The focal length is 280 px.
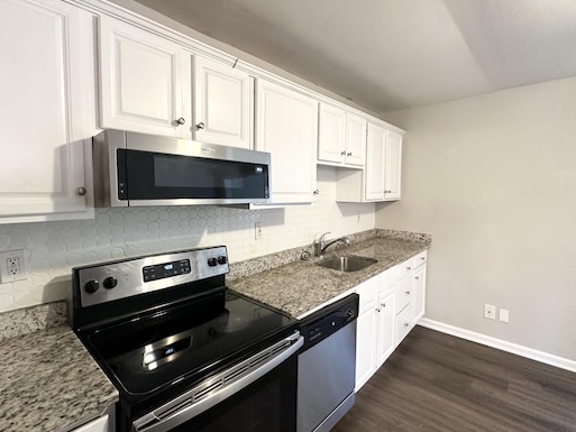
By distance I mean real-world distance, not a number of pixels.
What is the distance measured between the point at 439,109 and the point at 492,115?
50 cm

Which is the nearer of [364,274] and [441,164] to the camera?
[364,274]

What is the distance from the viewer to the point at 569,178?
2467mm

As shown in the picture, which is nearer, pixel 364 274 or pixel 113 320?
pixel 113 320

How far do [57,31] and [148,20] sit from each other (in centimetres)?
33

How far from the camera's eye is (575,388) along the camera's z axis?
2.31 metres

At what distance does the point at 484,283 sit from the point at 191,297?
2908mm

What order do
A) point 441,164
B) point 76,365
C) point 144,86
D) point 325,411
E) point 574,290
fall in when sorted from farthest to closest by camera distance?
point 441,164, point 574,290, point 325,411, point 144,86, point 76,365

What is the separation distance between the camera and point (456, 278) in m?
3.11

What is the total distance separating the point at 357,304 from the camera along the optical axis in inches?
73.1

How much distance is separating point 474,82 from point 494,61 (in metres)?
0.42

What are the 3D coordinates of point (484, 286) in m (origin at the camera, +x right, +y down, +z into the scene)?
(2.01, 0.72, 2.95)

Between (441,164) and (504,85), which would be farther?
(441,164)

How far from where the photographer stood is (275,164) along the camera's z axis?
5.68ft

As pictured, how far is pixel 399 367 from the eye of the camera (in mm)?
2516

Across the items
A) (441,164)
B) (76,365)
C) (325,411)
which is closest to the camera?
(76,365)

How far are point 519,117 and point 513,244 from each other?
120cm

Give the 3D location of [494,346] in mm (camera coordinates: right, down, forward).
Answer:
(2055, 1291, 2895)

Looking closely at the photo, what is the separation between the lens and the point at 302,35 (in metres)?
1.73

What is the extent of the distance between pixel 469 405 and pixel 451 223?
169 centimetres

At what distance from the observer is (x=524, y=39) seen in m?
1.80

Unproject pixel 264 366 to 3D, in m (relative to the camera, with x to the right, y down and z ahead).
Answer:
(-0.10, 0.61, 1.15)

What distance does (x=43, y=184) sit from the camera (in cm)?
94
